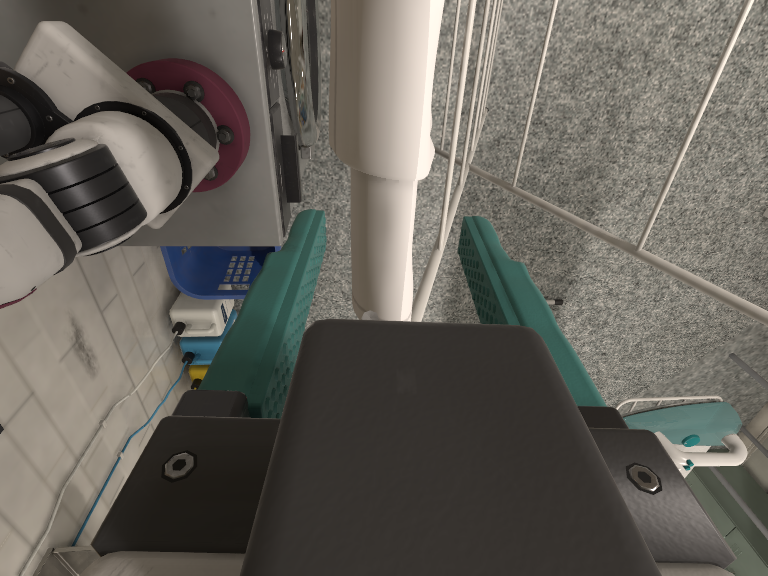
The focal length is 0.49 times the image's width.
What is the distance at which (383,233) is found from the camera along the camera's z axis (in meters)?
0.206

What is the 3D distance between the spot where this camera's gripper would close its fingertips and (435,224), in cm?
149.5

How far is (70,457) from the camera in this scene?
102.2cm

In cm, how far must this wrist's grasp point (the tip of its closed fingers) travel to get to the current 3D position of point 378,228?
4.0

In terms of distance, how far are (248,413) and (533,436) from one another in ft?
0.197

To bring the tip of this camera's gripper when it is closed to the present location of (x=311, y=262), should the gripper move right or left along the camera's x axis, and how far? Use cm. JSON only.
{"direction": "left", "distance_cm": 2.8}

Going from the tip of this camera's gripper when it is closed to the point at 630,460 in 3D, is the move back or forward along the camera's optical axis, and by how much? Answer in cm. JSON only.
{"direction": "back", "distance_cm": 10.7}

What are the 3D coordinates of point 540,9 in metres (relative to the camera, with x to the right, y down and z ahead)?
(0.493, -0.878, 1.242)

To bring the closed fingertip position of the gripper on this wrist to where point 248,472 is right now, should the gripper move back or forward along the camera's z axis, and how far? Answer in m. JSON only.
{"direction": "back", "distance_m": 0.111}

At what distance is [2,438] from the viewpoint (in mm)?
824

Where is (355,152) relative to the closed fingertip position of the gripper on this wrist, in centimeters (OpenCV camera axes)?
(-1.8, -4.2, 2.4)

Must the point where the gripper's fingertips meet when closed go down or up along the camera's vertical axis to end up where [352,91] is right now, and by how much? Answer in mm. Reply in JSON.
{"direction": "up", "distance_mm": 65}

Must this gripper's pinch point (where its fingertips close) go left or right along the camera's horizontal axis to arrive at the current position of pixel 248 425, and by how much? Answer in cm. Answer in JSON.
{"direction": "left", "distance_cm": 2.5}

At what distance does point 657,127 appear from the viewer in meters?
1.475

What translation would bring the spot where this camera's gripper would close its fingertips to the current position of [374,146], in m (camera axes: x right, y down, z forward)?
(-0.008, -0.041, 0.016)

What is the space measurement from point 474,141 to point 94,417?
1.278 metres

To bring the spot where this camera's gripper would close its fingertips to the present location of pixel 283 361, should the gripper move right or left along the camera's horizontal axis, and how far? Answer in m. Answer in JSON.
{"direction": "left", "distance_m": 0.028}

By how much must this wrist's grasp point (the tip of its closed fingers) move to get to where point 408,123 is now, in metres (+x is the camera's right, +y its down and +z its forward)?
(0.007, -0.048, 0.005)

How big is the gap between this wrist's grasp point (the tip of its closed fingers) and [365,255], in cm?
5.6

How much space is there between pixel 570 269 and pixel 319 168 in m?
1.201
